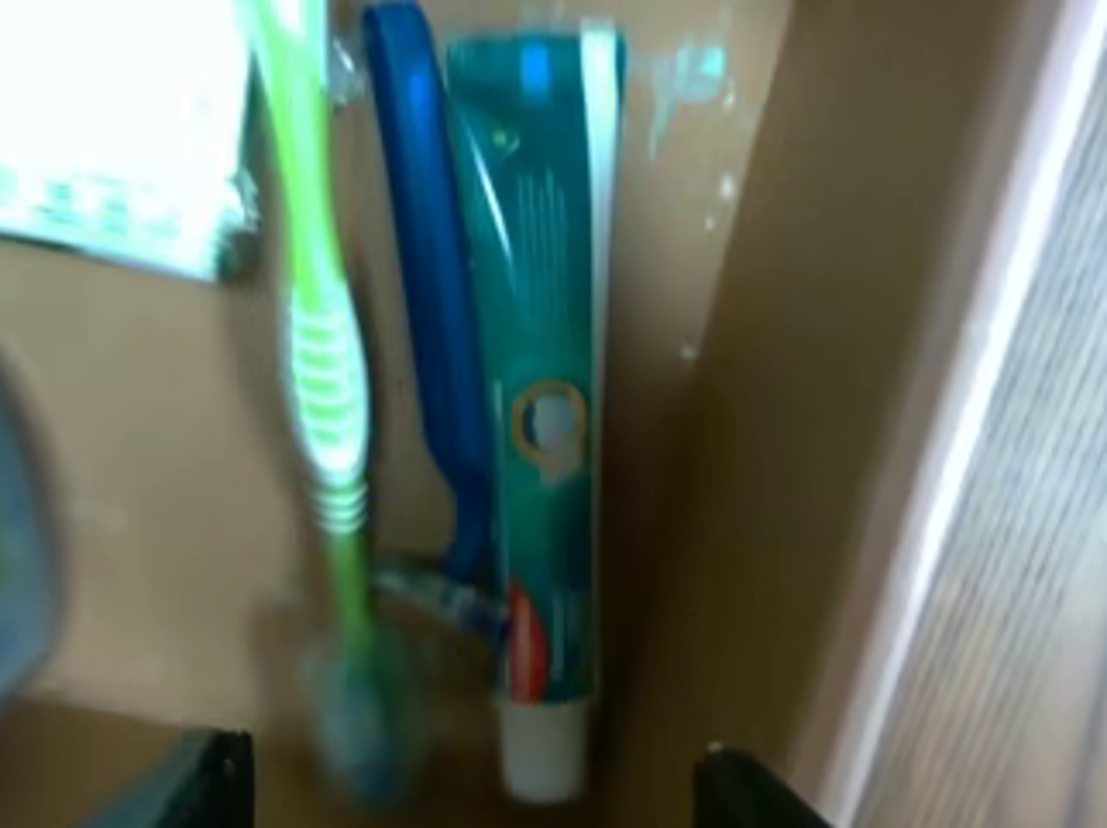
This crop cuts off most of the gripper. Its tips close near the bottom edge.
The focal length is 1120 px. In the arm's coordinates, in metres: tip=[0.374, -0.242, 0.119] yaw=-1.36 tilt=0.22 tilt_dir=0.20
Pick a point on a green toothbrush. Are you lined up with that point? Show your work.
Green toothbrush: pixel (369, 706)
Where the gripper would land: (457, 431)
Offset right in the picture ≈ -0.018 m
Offset up in the picture ≈ -0.059 m
Picture right, in the arm's axes = (cos(yaw), sin(yaw)) = (cos(-1.36), sin(-1.36)) = (0.209, -0.978)
Picture up, in the arm's axes = (-sin(yaw), cos(yaw)) = (0.978, 0.209)
Move = offset right · picture right + offset up · picture up = -0.018 · (0.209, -0.978) + (-0.059) · (0.978, 0.209) = (-0.061, 0.005) m
Goal = tip + move = (0.374, -0.242) + (-0.061, 0.005) = (0.313, -0.237) m
Distance to move = √((-0.061)² + 0.005²) = 0.061 m
Lined up (within 0.02 m)? 0.061 ≥ 0.02, so no
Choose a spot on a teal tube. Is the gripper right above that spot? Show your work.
Teal tube: pixel (538, 84)
Where the gripper would land: (457, 431)
Offset right in the picture ≈ 0.014 m
Offset up in the picture ≈ 0.062 m
Picture right, in the arm's axes = (cos(yaw), sin(yaw)) = (cos(-1.36), sin(-1.36)) = (0.209, -0.978)
Picture up, in the arm's axes = (-sin(yaw), cos(yaw)) = (0.978, 0.209)
Move = offset right · picture right + offset up · picture up = 0.014 · (0.209, -0.978) + 0.062 · (0.978, 0.209) = (0.064, -0.001) m
Goal = tip + move = (0.374, -0.242) + (0.064, -0.001) = (0.438, -0.243) m
Distance to move = √(0.064² + (-0.001)²) = 0.064 m
Lined up (within 0.02 m)? 0.064 ≥ 0.02, so no
